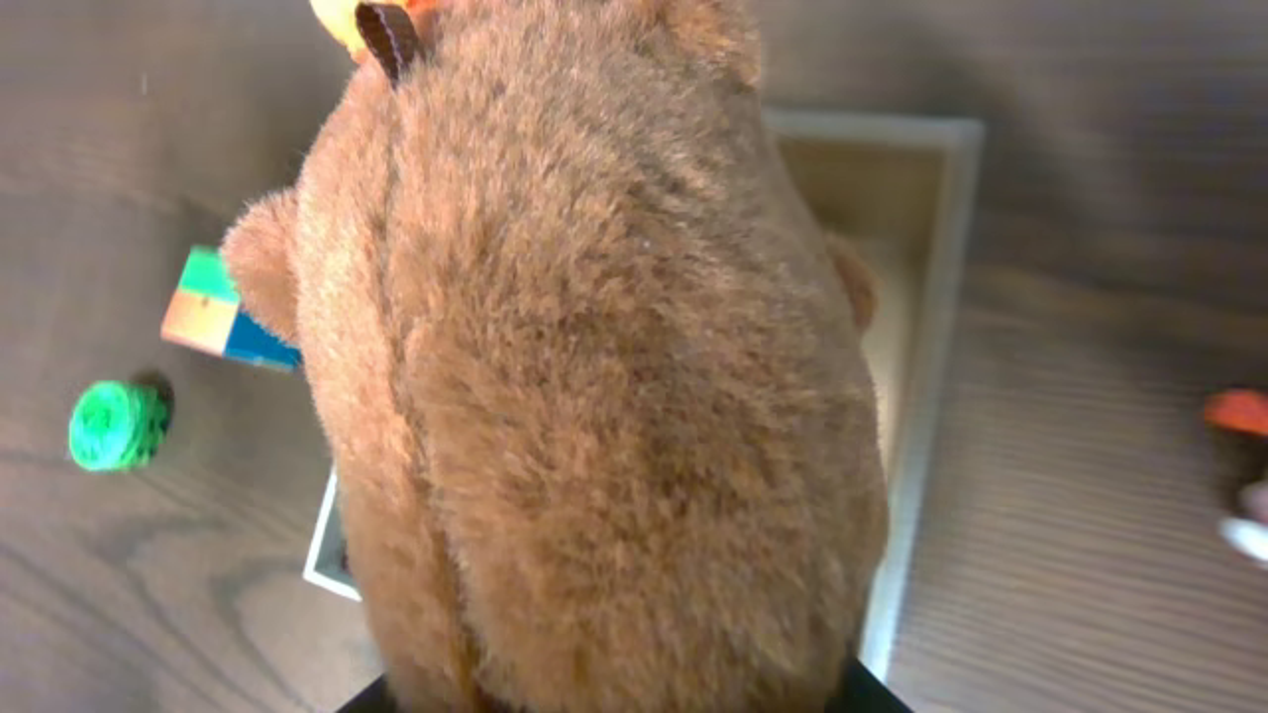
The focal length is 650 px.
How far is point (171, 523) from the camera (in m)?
0.375
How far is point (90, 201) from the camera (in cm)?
45.5
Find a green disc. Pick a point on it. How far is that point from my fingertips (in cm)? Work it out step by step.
Where the fingertips would meet: pixel (626, 589), depth ~ 9.5 cm
Green disc: pixel (121, 408), depth ~ 37.5 cm
Ahead = object depth - fingertip depth = 37.5 - 9.5 = 28.0 cm
Right of the fingertips ~ -29.8 cm
Down from the fingertips ~ -0.2 cm
Total distance = sqrt(ahead**2 + right**2 + down**2) = sqrt(28.0**2 + (-29.8)**2 + (-0.2)**2) = 40.9 cm
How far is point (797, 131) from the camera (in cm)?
30.6
